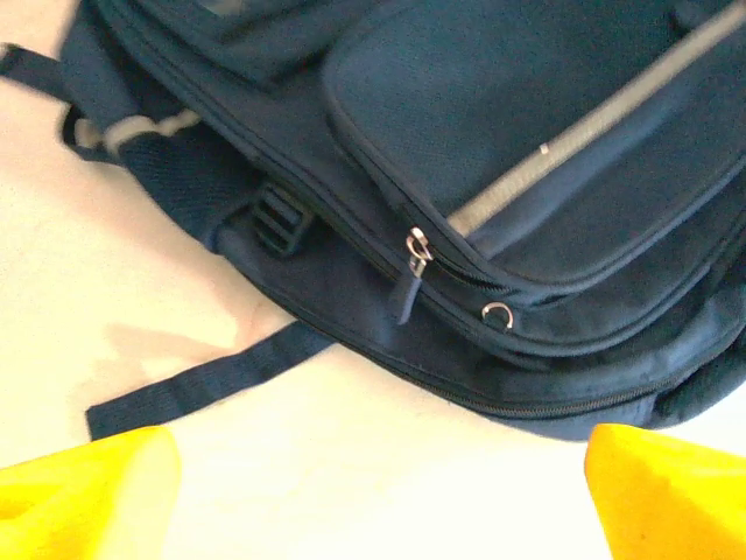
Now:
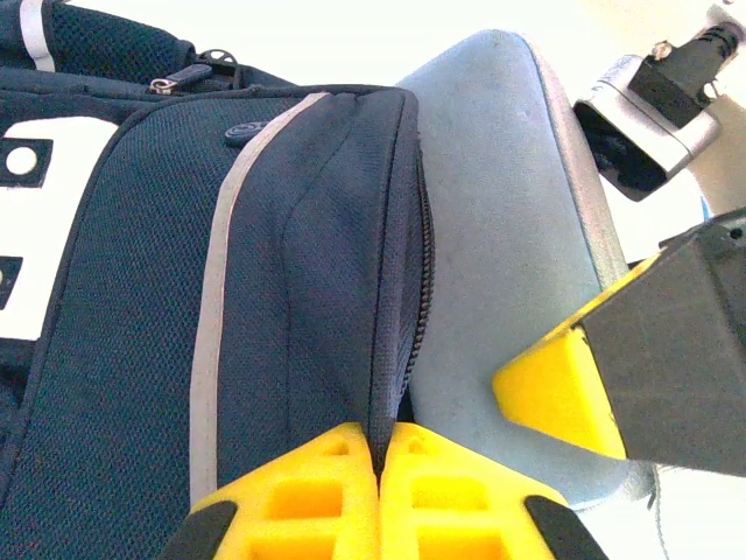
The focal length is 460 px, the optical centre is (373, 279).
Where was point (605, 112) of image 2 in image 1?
out of view
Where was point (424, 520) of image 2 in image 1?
on the gripper
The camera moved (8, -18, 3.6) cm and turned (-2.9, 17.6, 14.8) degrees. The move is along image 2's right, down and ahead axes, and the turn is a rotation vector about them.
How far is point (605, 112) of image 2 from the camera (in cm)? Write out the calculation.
Same point in image 1: out of view, so can't triangulate
Estimated depth ≈ 15.2 cm
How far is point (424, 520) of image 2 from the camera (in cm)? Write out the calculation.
Same point in image 1: it moves with the camera, so can't triangulate
Estimated depth ≈ 5.9 cm
